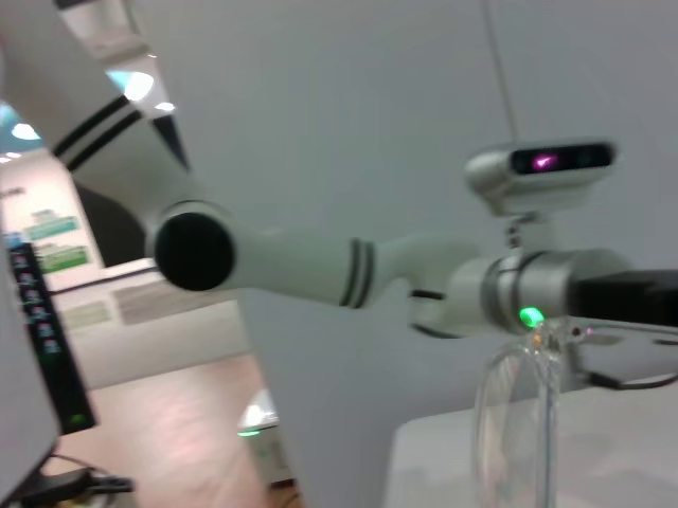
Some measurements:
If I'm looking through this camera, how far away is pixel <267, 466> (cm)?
About 226.4cm
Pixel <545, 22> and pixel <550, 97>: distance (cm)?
About 7.9cm
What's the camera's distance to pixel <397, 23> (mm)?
About 711mm
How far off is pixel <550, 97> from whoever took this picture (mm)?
About 707mm
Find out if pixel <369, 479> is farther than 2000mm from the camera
No
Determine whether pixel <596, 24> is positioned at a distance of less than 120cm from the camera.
Yes
